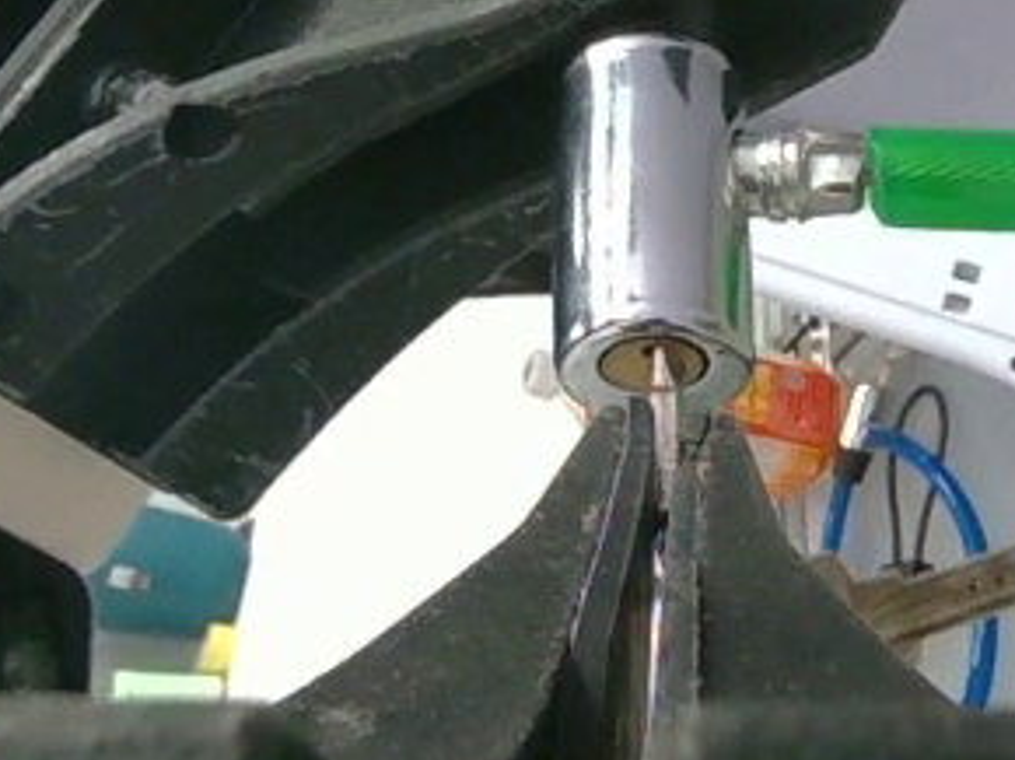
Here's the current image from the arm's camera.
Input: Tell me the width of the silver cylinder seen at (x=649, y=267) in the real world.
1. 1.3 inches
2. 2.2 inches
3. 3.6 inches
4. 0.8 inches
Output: 4.
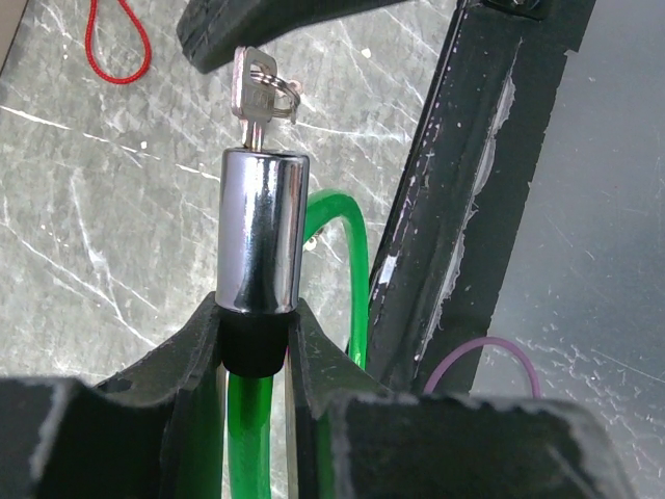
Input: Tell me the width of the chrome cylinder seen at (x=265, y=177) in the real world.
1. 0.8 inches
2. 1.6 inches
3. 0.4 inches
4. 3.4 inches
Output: 1.
